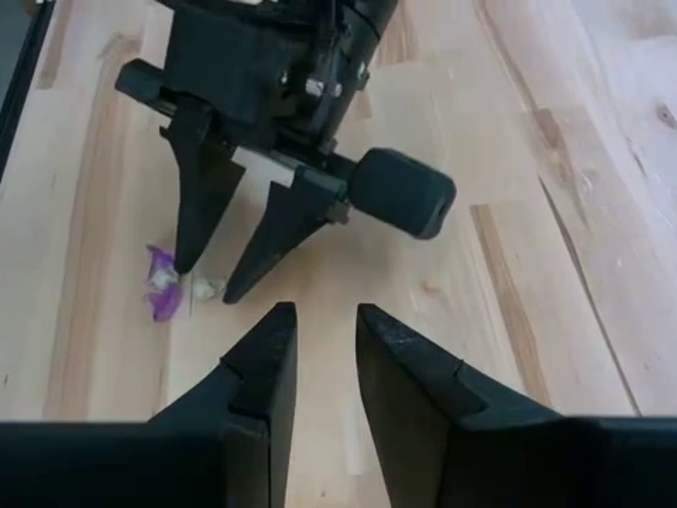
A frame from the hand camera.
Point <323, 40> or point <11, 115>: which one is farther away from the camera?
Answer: Point <11, 115>, by depth.
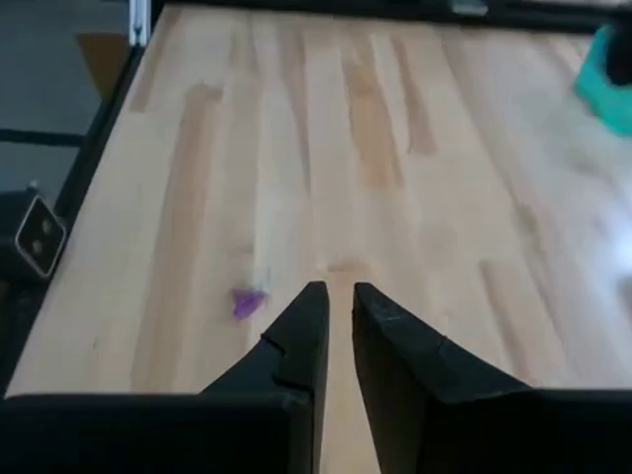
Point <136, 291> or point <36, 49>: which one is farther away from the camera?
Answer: Point <36, 49>, by depth.
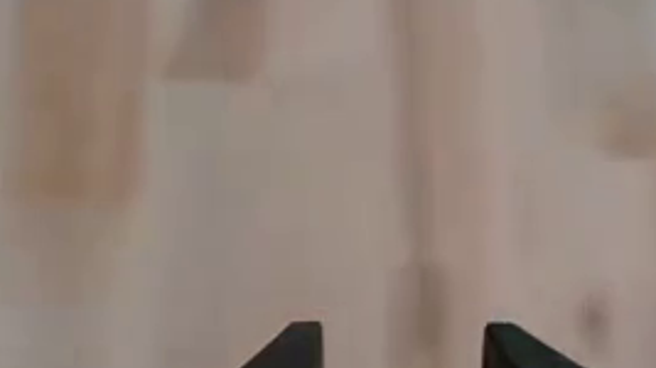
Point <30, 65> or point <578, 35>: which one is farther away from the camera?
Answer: Point <578, 35>, by depth.
